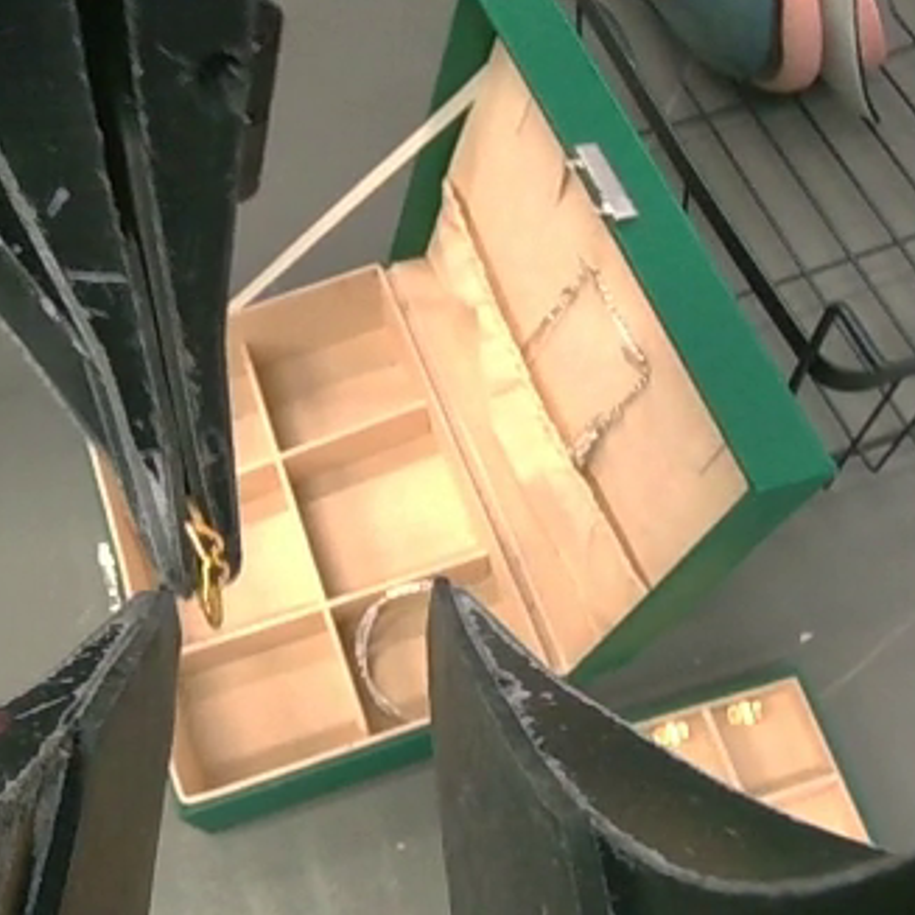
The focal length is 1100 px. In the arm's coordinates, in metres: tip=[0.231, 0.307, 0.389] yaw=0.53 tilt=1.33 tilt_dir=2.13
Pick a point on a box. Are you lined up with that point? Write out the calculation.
Box: pixel (538, 412)
Going straight down, the gripper lands at: (389, 887)
Error right in the image: about 0.071 m
Error up in the image: about 0.178 m
Image right, in the arm's axes = (cos(yaw), sin(yaw)) = (cos(0.53), sin(0.53)) = (0.863, 0.506)
Image up, in the arm's axes = (-sin(yaw), cos(yaw)) = (-0.506, 0.863)
Move = error right * image right + error up * image up = 0.071 * (0.863, 0.506) + 0.178 * (-0.506, 0.863) = (-0.029, 0.190) m
New position = tip + move = (0.231, 0.307) + (-0.029, 0.190) = (0.202, 0.497) m
Distance to move = sqrt((-0.029)^2 + 0.190^2) = 0.192 m
Lined up (within 0.02 m)? 0.192 >= 0.02, so no
